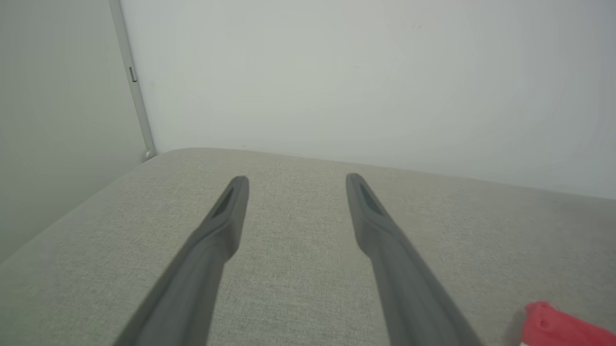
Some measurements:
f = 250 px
What's the distance from my viewpoint to point (507, 29), in centimetres? A rough figure will do. Just the number. -> 47
Please tell me the depth of point (356, 270) as seen from the camera. (Unit: centimetres) A rough figure will do. Just the number. -> 25
Depth order question: does point (385, 72) come after point (338, 296) going away from the camera? Write 1 for yes and 0 for no. -> 1
Judging from the image, how far is point (375, 117) from point (338, 296), in centimetres? A rough figure will do. Just the number. -> 46
What's the camera's distance to point (375, 117), in centimetres? A rough figure will do. Just the number. -> 59
Give the depth of point (558, 170) relative to the camera. (Unit: centimetres) A rough figure will do. Just the number. -> 59
Estimate the distance from the camera to point (368, 291). (Unit: centimetres) A rough figure will do. Just the number. -> 23
